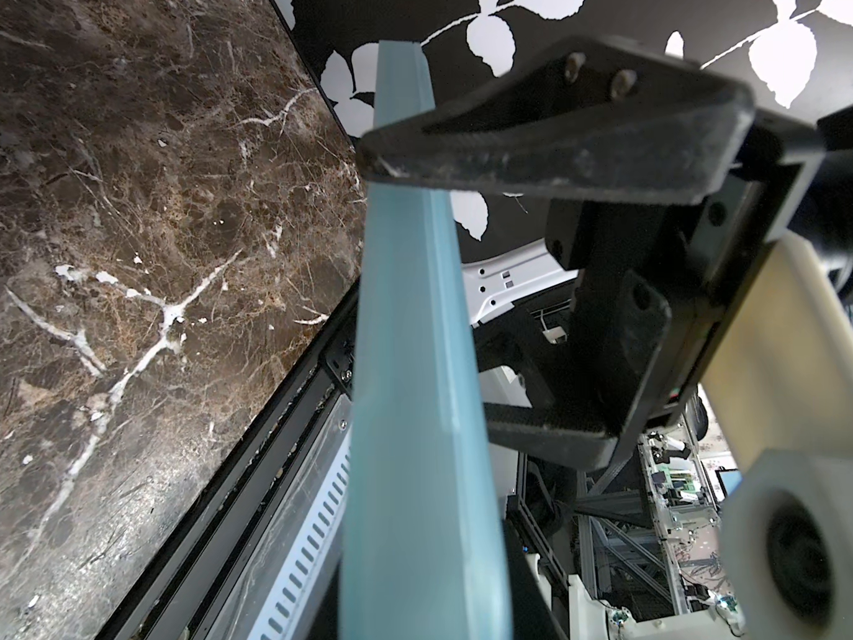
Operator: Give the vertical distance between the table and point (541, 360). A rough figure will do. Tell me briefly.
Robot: It's 0.30 m up.
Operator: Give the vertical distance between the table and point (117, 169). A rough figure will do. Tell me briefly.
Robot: It's 0.00 m up.
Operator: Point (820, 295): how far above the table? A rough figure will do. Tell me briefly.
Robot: Its height is 0.37 m.
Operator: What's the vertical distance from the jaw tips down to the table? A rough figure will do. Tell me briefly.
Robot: I'd estimate 0.28 m.
